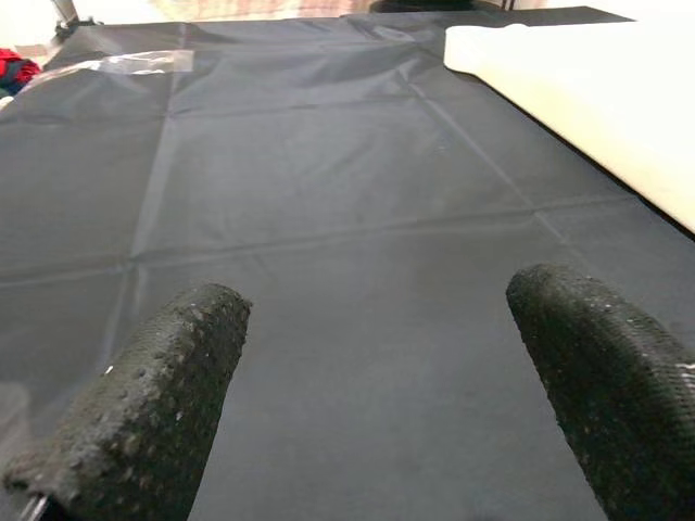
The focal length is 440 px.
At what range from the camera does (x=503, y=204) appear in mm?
290

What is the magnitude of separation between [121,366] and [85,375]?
15.5 cm

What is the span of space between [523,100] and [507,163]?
0.13 meters

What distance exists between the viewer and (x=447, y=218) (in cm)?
27.7

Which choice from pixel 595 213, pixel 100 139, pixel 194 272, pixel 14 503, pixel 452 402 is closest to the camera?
pixel 14 503

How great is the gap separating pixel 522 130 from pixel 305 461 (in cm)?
32.8

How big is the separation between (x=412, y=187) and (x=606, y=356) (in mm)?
247

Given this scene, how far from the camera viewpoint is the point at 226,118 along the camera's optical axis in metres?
0.39

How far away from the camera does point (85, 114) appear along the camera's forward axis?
394 millimetres

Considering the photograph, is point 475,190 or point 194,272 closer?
point 194,272

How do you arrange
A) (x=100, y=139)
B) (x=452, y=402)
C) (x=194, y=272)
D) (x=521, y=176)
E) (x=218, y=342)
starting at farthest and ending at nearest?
(x=100, y=139)
(x=521, y=176)
(x=194, y=272)
(x=452, y=402)
(x=218, y=342)

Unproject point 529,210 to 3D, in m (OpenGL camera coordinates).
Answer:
(0.116, 0.031, -0.284)

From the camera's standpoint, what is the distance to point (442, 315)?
0.21 m

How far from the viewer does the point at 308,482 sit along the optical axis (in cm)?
15.2

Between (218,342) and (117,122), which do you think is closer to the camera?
(218,342)

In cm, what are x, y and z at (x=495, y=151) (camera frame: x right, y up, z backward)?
(11.5, 8.4, -34.7)

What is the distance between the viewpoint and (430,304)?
0.22 m

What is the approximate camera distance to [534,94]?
1.333 ft

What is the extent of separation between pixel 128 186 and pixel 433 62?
37.5 centimetres

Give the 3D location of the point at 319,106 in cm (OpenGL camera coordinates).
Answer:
(-2.9, 14.2, -41.3)

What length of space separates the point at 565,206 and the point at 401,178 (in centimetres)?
11.1

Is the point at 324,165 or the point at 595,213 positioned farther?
the point at 324,165

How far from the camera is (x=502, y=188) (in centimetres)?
30.5
